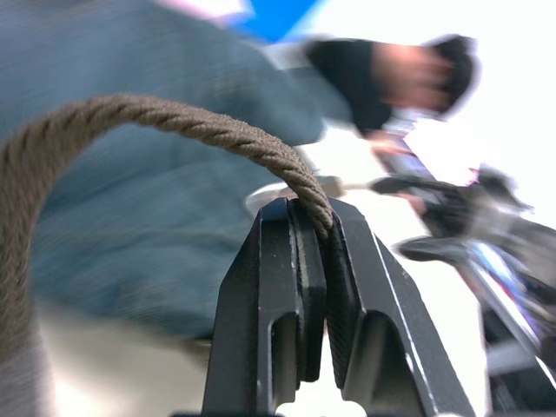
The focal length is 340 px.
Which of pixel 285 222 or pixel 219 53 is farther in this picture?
pixel 219 53

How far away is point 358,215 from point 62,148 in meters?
0.062

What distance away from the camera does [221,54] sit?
28.9 cm

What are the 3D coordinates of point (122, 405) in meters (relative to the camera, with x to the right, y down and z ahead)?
(-0.086, 0.110, 0.189)

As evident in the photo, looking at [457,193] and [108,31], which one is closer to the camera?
[108,31]

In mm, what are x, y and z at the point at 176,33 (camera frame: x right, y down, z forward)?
(-75, -132, 258)

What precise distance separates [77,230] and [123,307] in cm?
5.5

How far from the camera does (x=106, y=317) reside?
199mm

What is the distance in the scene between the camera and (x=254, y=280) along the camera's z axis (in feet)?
0.207

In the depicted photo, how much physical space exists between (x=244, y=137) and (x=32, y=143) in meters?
0.041

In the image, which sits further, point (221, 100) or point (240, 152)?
point (221, 100)

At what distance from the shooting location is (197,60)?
10.61 inches

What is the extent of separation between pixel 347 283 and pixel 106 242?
194 millimetres

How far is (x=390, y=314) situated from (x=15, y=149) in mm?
76

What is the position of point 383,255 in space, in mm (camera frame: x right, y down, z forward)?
(21, 9, 67)

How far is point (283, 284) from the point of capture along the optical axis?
0.060 metres

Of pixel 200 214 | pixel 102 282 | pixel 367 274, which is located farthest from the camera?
pixel 200 214

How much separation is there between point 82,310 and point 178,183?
119mm

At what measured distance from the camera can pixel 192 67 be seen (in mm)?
266

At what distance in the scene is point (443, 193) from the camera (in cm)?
34.5

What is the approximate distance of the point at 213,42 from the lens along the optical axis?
28.5 cm

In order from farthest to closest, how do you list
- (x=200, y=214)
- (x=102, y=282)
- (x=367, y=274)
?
(x=200, y=214) → (x=102, y=282) → (x=367, y=274)

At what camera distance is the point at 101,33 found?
0.711ft
